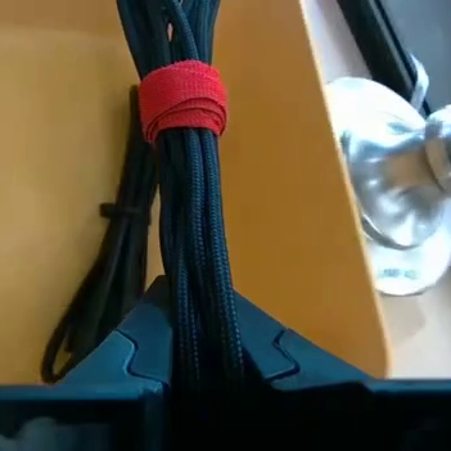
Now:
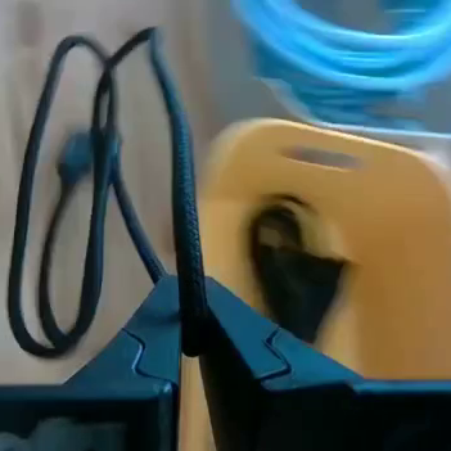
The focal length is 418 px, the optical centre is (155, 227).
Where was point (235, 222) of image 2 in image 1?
[20, 55]
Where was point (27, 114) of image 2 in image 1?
out of view
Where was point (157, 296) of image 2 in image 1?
on the gripper
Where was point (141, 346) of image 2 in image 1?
on the gripper
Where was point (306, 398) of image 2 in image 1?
on the gripper
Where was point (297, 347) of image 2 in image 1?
on the gripper
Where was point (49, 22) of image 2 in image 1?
out of view
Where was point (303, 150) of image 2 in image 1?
out of view
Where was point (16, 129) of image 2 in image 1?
out of view
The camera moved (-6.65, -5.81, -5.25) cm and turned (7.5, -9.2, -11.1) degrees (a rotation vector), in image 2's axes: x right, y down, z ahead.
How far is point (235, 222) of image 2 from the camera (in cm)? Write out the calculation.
Match in image 1: (20, 55)
Lens distortion: small
Without the rotation = (20, 55) rotated by (-7.5, 9.2, 11.1) degrees = (122, 106)
Disparity in y = 106 - 222 = -116 px
Pixels from centre = 106 - 227 = -121 px
Depth = (focal length × move down - pixels from centre × move ahead) / disparity = (418 × (-5.81) - (-121) × (-5.25)) / (-116) = (-2428.58 - 635.25) / (-116) = -3063.83 / (-116) = 26.4 cm
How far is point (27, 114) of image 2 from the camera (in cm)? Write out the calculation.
Match in image 1: out of view, so can't triangulate
Estimated depth ≈ 24.5 cm
